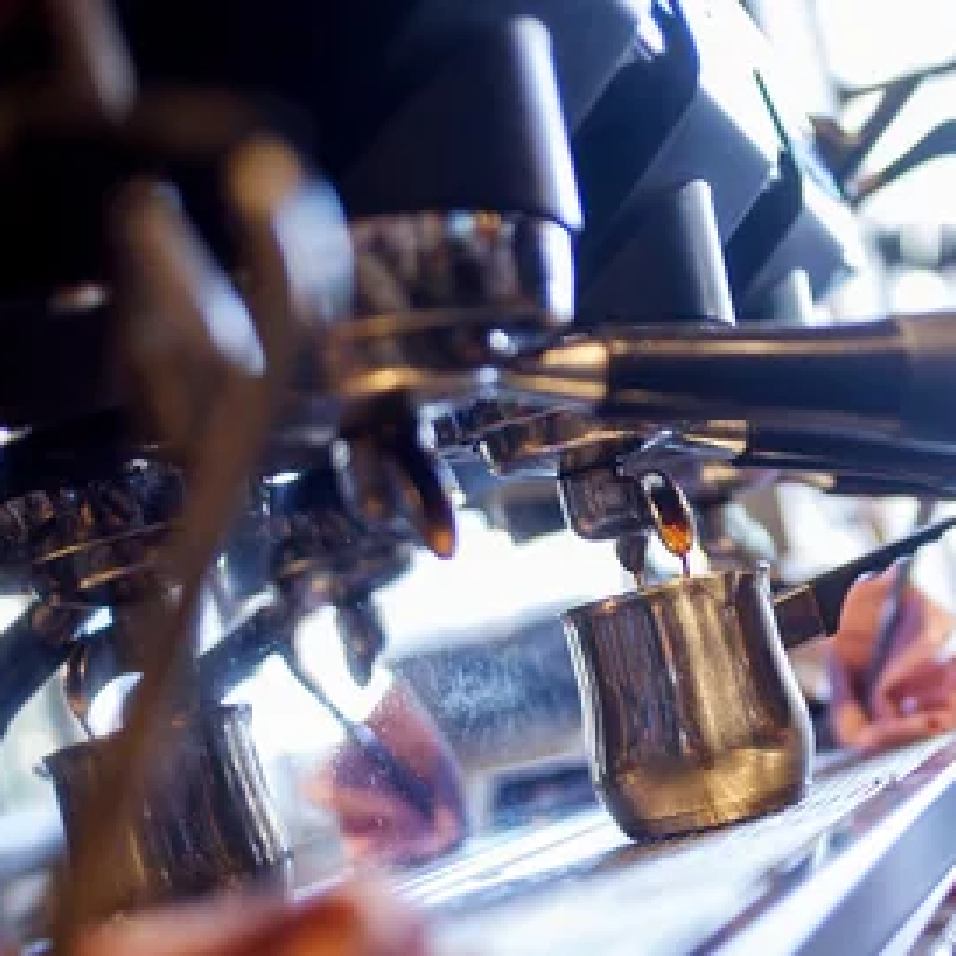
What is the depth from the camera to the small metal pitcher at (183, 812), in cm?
66.1
